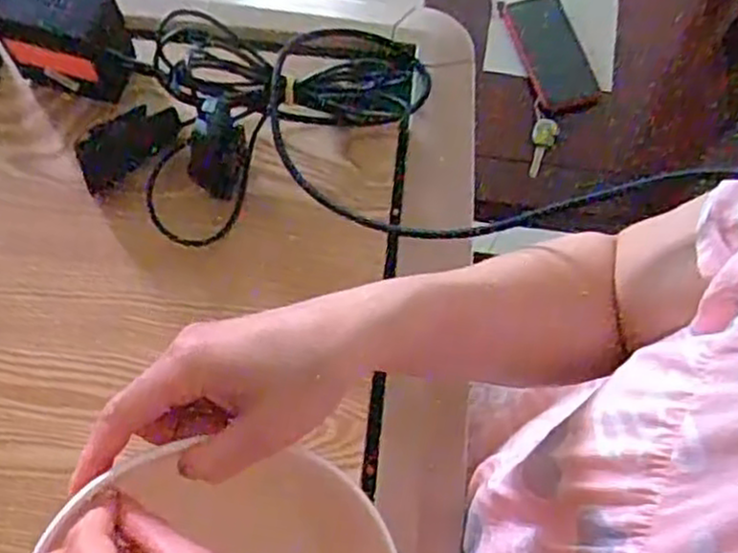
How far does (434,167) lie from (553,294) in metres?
0.219

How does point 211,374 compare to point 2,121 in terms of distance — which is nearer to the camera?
point 211,374

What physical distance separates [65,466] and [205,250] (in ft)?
0.562

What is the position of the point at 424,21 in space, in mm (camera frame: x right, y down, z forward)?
(42, -197, 619)

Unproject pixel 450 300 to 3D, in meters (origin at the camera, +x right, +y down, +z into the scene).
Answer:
(0.039, 0.012, 0.370)

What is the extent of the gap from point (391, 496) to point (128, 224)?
266 millimetres

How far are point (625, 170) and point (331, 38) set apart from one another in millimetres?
528

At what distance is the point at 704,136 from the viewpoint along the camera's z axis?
0.977 metres

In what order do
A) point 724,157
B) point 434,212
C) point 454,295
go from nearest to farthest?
point 454,295 → point 434,212 → point 724,157

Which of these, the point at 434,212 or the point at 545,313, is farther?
the point at 434,212

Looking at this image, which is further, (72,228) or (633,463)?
(72,228)

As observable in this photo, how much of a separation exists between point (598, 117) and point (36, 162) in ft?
2.232

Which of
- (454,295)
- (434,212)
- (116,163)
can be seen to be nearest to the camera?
(454,295)

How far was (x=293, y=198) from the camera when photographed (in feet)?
1.806

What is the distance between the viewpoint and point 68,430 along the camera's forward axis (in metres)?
0.480

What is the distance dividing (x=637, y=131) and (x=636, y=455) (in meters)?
0.712

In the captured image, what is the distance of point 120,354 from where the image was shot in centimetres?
50.3

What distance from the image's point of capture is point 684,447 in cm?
32.1

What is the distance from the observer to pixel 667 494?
0.324 m

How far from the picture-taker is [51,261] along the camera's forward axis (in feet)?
1.724

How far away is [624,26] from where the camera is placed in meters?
1.021

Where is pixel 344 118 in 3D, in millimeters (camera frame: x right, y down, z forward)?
(-19, -112, 560)

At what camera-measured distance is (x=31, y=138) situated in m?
0.564
